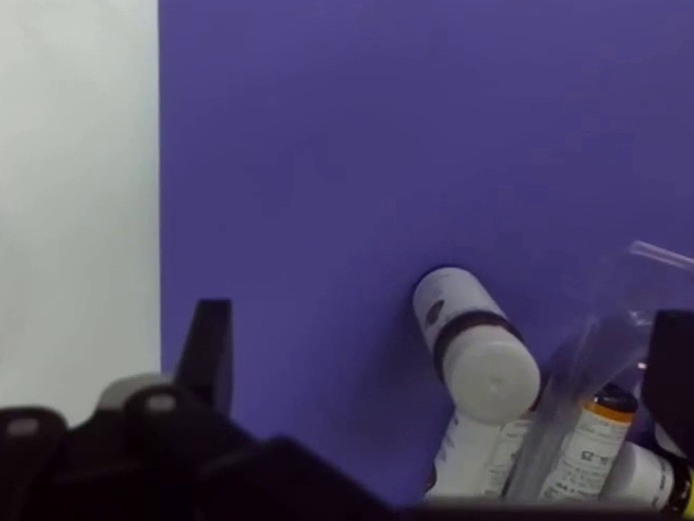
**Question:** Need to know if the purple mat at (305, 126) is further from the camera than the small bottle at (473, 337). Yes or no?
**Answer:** yes

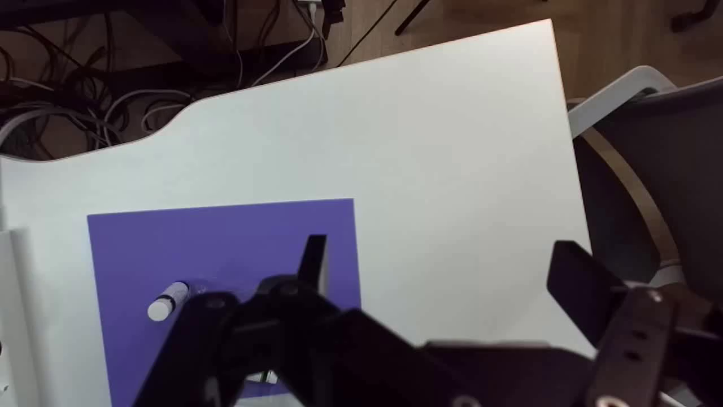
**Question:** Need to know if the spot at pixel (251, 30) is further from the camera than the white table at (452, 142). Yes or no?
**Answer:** yes

